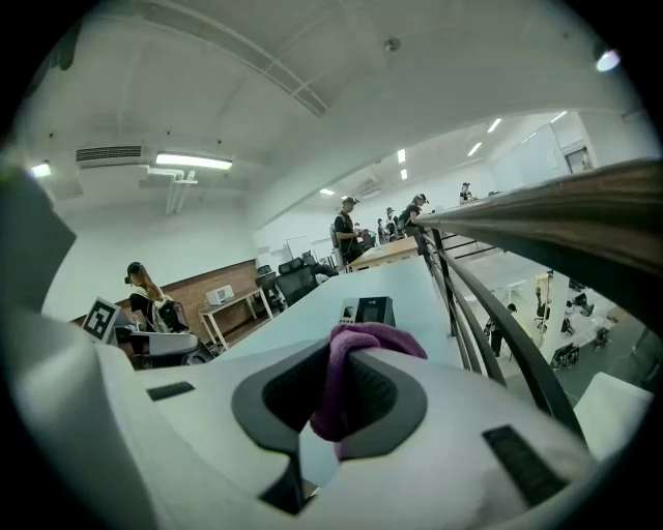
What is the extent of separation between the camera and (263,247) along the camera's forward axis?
13.570 feet

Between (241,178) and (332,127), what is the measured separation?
2.443 meters

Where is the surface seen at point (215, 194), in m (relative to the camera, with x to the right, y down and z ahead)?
(-2.915, -1.703, 3.197)

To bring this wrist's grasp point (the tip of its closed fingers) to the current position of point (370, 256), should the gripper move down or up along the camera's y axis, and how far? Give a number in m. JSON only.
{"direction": "up", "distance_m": 0.129}

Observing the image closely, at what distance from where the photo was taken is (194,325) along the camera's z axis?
2.421 metres

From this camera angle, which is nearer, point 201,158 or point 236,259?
point 201,158

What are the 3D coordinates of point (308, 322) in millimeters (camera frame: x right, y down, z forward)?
(-109, 267, 663)

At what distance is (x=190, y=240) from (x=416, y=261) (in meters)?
3.993

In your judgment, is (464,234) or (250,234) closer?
(464,234)

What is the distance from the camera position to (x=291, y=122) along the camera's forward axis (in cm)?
230.3

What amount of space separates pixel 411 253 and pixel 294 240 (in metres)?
4.111

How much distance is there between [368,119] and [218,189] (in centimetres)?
348.2

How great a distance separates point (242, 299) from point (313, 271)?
2546 mm

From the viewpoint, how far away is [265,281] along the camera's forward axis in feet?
10.686

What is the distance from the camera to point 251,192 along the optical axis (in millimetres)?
3597

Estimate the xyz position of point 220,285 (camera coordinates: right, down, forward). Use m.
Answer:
(-2.539, 0.518, 3.070)

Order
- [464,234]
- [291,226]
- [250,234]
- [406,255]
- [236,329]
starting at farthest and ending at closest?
1. [291,226]
2. [250,234]
3. [236,329]
4. [406,255]
5. [464,234]

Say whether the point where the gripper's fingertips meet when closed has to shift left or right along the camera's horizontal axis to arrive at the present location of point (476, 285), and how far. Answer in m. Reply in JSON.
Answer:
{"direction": "right", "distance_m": 0.411}

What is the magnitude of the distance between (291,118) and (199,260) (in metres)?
3.372

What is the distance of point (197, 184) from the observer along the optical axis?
8.362 feet

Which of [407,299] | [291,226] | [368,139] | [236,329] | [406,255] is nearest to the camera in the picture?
[407,299]

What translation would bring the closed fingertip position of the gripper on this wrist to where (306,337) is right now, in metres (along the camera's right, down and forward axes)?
(-0.090, 0.222, 0.424)

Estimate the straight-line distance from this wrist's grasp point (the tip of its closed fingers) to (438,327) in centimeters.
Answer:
37.2

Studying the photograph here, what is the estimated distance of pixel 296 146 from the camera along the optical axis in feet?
8.846

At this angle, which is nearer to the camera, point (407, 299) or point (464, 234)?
point (464, 234)

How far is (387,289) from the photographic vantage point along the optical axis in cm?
71.3

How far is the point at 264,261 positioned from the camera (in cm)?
408.8
